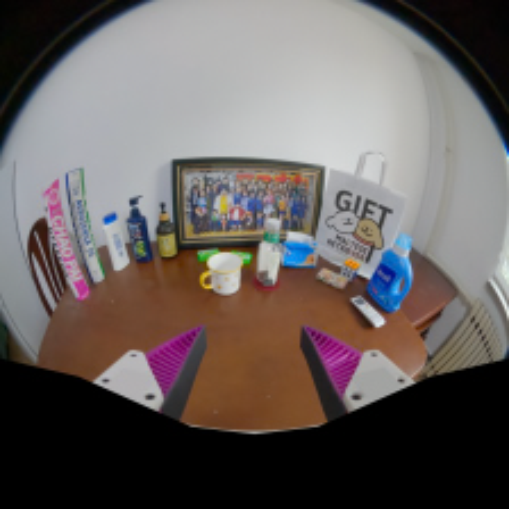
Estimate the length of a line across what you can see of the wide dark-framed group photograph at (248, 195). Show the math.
Real size ≈ 31.9 cm
Opposite edges: (247, 161), (251, 243)
Size in pixels = √((251 - 247)² + (243 - 161)²) = 82 px
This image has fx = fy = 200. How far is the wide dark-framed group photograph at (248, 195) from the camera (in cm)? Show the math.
Distance from the camera = focal length · real size / size in pixels = 200 · 31.9 / 82 = 77.8 cm
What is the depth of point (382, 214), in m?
0.548
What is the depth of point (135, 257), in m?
0.657
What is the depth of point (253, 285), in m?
0.600
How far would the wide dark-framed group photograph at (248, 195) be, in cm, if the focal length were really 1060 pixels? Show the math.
Distance from the camera = focal length · real size / size in pixels = 1060 · 31.9 / 82 = 412.4 cm
